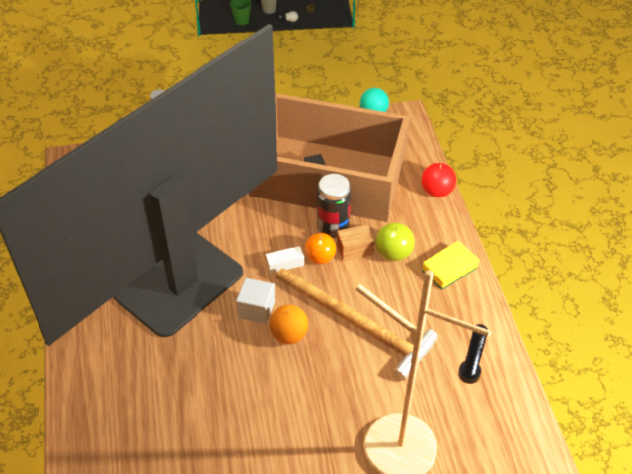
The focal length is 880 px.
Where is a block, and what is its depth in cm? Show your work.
Location: (284, 259)
Opposite edges: (267, 263), (302, 255)
Size in the image = sqrt((302 - 267)**2 + (263 - 255)**2) = 36 px
True size ~ 7.2 cm
Distance from the camera = focal length * true size / size in the image = 880 * 7.2 / 36 = 176.0 cm
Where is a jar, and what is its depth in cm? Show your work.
Location: (333, 204)
Opposite edges: (317, 205), (350, 205)
Size in the image = 350 - 317 = 33 px
True size ~ 6.4 cm
Distance from the camera = focal length * true size / size in the image = 880 * 6.4 / 33 = 170.7 cm
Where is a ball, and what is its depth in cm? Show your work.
Location: (374, 100)
Opposite edges: (362, 96), (388, 101)
Size in the image = sqrt((388 - 362)**2 + (101 - 96)**2) = 26 px
True size ~ 6.0 cm
Distance from the camera = focal length * true size / size in the image = 880 * 6.0 / 26 = 203.1 cm
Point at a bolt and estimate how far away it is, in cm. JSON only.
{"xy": [473, 357], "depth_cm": 118.9}
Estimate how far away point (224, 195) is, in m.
1.663
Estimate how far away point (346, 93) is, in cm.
336.0
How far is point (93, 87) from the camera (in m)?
3.376
